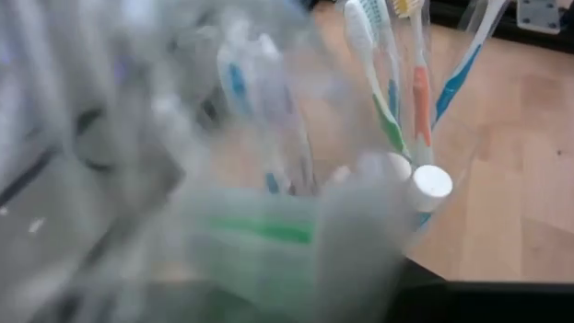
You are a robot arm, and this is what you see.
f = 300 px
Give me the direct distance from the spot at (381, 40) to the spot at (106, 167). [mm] about 260 mm
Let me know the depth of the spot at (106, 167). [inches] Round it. about 11 in
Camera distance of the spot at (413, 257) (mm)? about 239 mm
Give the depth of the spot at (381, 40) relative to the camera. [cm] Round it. about 17 cm
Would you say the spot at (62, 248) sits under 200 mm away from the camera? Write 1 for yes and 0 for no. 0
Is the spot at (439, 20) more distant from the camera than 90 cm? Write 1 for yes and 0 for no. 0
